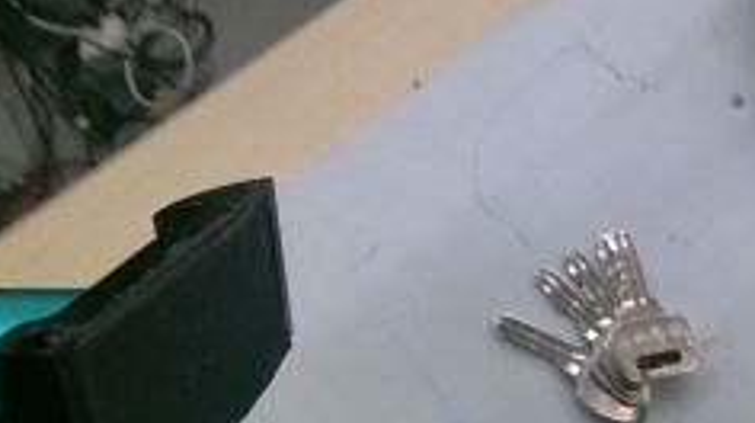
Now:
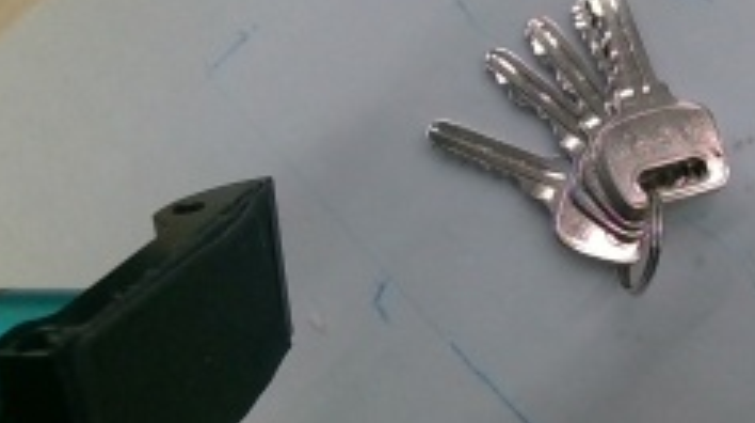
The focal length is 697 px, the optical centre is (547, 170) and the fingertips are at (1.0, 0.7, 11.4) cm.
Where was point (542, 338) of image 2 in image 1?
out of view
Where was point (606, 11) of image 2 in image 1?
[618, 248]
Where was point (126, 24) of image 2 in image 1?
[295, 235]
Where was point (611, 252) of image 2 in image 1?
[616, 413]
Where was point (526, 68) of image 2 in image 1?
[563, 283]
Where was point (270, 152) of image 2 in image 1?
[385, 330]
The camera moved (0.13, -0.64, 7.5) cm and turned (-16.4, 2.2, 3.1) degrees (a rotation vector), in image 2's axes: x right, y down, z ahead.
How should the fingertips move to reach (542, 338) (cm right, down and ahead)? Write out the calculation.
In image 1: out of view, so can't triangulate
Depth by eye: about 14.1 cm
Right of the camera = (x - centre x) * depth / focal length = (542 - 547) * 14.1 / 697 = -0.1 cm
Down from the camera = (y - centre y) * depth / focal length = (338 - 170) * 14.1 / 697 = 3.4 cm
From the fingertips = (right, down, depth) - fingertips = (-0.1, 3.4, 14.1) - (1.0, 0.7, 11.4) = (-1.1, 2.7, 2.7) cm
Between the fingers? no
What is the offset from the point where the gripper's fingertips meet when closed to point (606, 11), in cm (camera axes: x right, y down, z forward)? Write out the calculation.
In image 1: (618, 248)
Lens distortion: small
Corrected for the turn = (618, 248) rotated by (16.4, -2.2, -3.1) degrees = (590, 44)
Parallax in y = 44 - 11 = 33 px
Pixels from centre = 44 - 170 = -126 px
Depth = (focal length * move down - pixels from centre * move ahead) / parallax = (697 * (-0.64) - (-126) * 7.5) / 33 = (-446.08 - (-945)) / 33 = 498.92 / 33 = 15.1 cm
Right of the camera = (x - centre x) * depth / focal length = (606 - 547) * 15.1 / 697 = 1.3 cm
Down from the camera = (y - centre y) * depth / focal length = (11 - 170) * 15.1 / 697 = -3.4 cm
From the fingertips = (right, down, depth) - fingertips = (1.3, -3.4, 15.1) - (1.0, 0.7, 11.4) = (0.3, -4.1, 3.7) cm
Between the fingers? no
